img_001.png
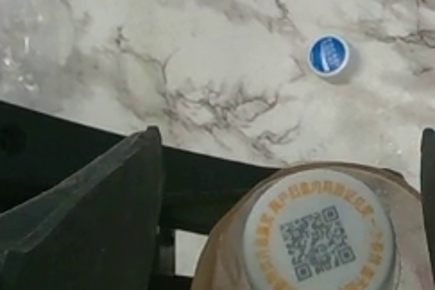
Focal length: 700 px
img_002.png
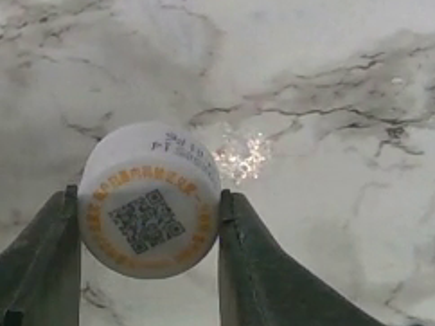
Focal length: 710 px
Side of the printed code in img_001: right.
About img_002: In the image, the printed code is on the left.
